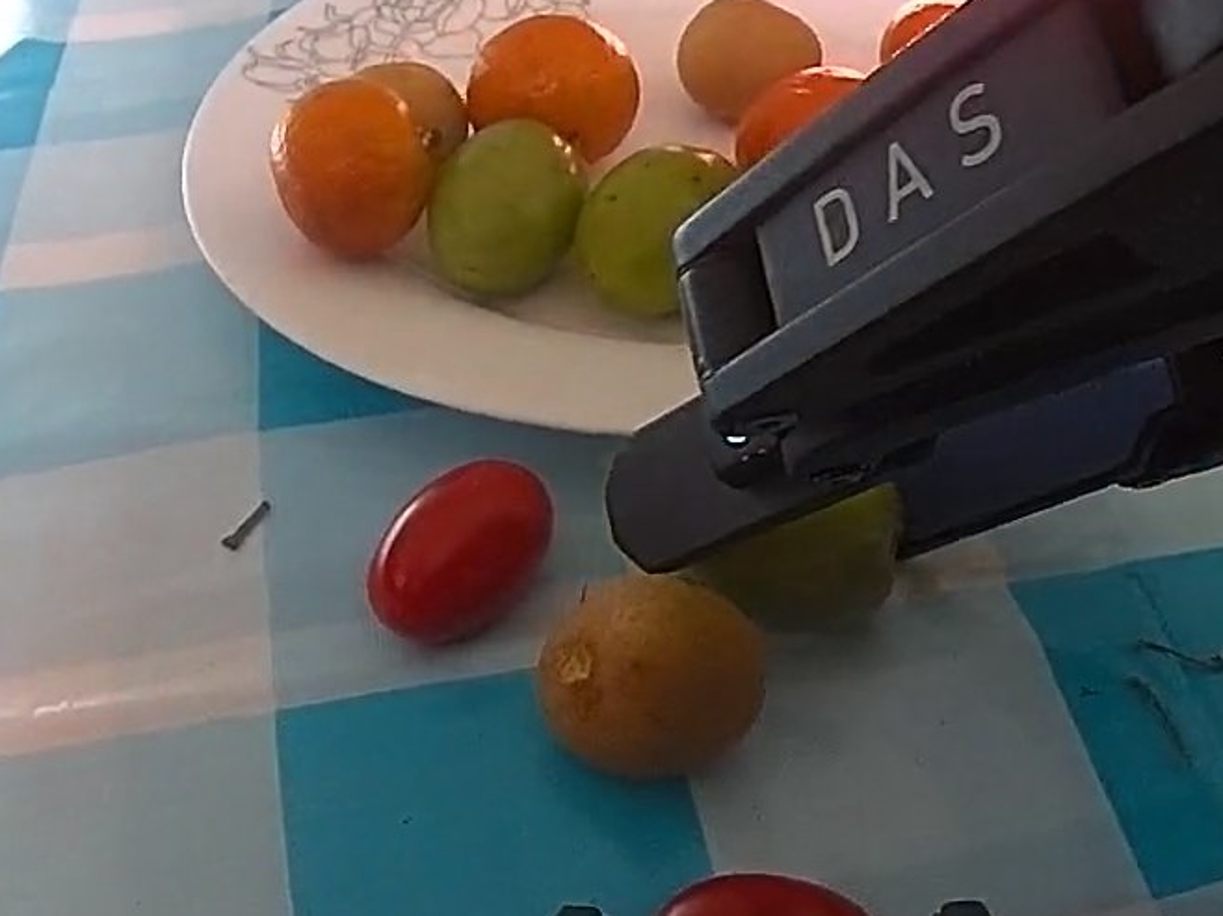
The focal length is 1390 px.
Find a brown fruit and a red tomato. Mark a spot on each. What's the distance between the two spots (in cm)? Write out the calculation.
Brown fruit: pixel (651, 675), depth ≈ 17.8 cm
Red tomato: pixel (465, 541), depth ≈ 19.4 cm
Difference across the image ≈ 3.4 cm
Depth difference = 19.4 − 17.8 = 1.6 cm
Total distance = √(difference across the image² + depth difference²) = √(3.4² + 1.6²) = 3.8 cm
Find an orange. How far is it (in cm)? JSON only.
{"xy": [558, 71], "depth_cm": 25.3}
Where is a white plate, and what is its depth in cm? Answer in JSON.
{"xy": [549, 357], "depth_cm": 22.5}
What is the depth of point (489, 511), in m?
0.20
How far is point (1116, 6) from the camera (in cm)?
8.5
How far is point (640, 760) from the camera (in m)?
0.18
